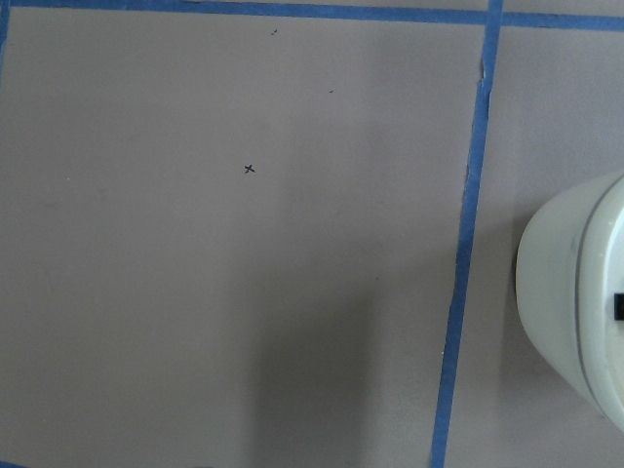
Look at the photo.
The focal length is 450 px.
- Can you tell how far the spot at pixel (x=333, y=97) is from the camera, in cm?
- about 34.2cm
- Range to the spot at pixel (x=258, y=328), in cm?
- about 35.1cm
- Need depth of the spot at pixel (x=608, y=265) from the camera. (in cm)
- about 18.8cm
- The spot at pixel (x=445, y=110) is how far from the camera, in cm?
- about 32.9cm
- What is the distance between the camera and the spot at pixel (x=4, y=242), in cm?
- about 38.9cm
